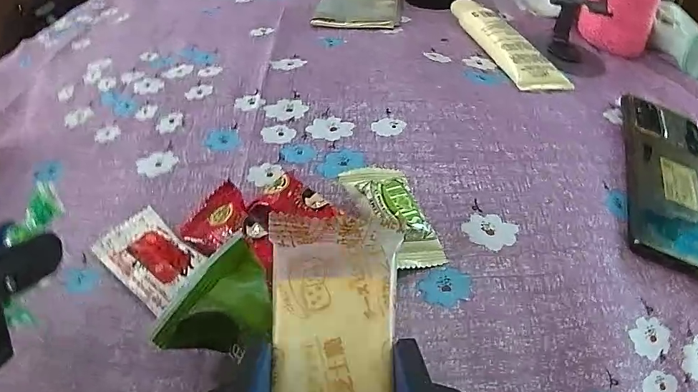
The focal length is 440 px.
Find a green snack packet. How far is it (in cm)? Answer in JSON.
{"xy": [384, 190], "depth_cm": 19.8}
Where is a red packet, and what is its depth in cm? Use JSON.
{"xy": [220, 216], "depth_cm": 19.5}
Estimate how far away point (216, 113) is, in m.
0.277
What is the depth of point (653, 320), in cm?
16.4
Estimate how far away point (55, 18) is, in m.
1.057
